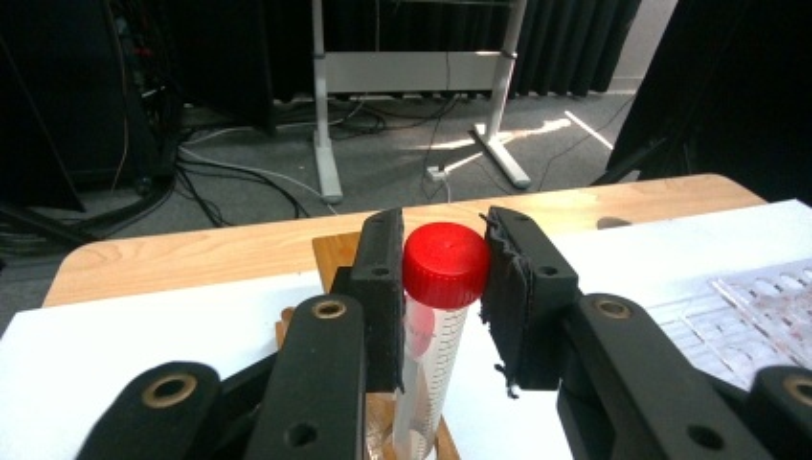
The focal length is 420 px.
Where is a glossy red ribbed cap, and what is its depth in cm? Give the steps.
Pixel: (447, 259)
Edge pixels: (445, 223), (445, 307)
Span in pixels = 307 - 223 = 84 px
Actual span ≈ 1.9 cm
Distance from the camera = focal length * actual span / span in pixels = 420 * 1.9 / 84 = 9.5 cm
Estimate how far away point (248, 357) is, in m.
0.286
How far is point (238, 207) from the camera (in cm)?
140.7
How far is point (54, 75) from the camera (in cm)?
102.2
